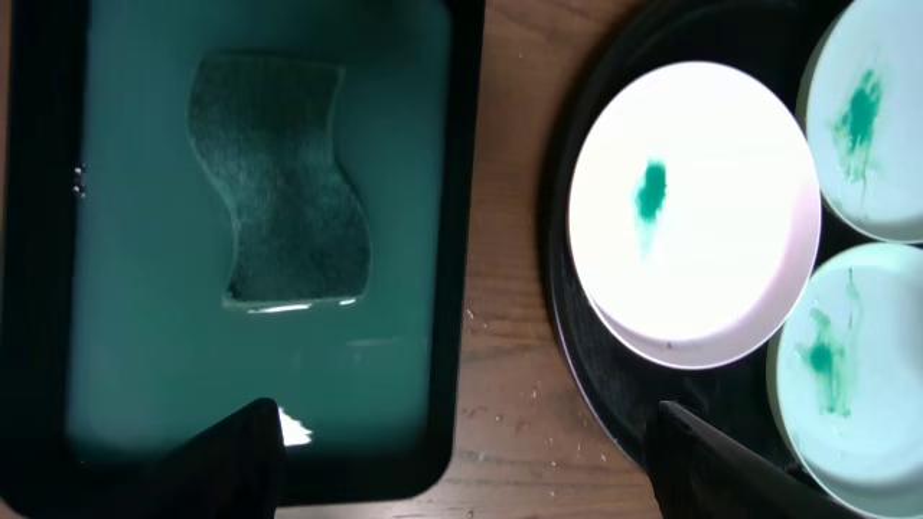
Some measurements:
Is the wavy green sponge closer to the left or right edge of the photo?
left

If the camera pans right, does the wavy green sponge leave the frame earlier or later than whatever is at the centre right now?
earlier

